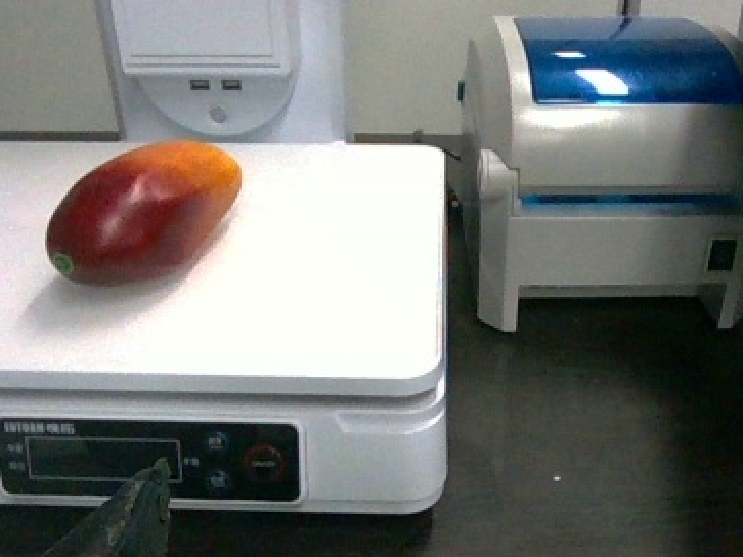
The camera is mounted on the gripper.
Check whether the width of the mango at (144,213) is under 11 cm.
Yes
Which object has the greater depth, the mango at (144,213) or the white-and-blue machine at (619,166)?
white-and-blue machine
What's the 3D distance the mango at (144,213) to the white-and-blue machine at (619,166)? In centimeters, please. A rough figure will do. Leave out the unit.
26
